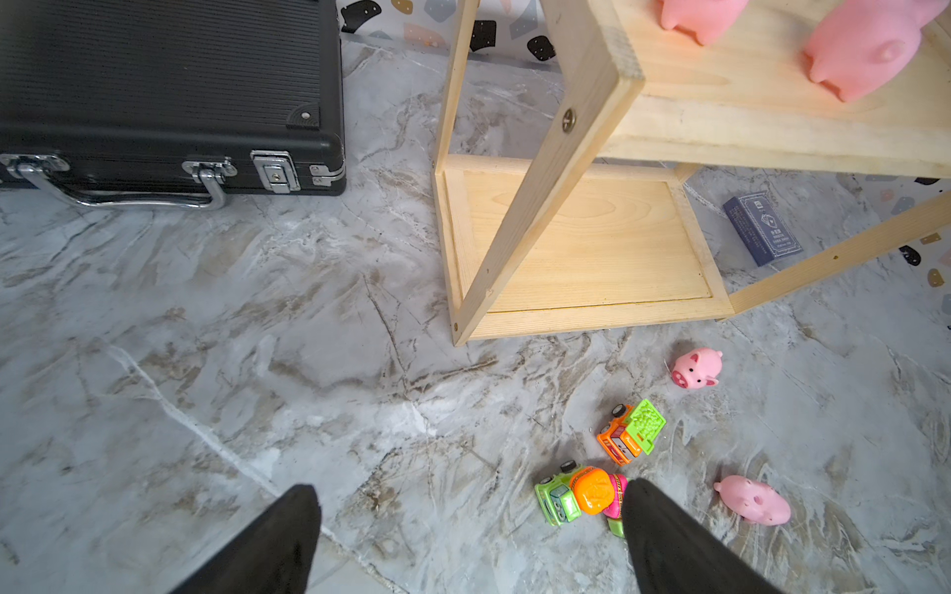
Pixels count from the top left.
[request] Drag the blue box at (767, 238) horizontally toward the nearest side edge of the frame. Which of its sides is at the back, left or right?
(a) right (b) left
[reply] b
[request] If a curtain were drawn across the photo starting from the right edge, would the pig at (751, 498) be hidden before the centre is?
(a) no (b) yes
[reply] b
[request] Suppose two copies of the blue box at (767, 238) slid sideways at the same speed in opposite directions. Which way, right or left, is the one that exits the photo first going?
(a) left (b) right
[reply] b
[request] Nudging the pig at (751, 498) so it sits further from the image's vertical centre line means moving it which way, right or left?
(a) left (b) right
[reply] b
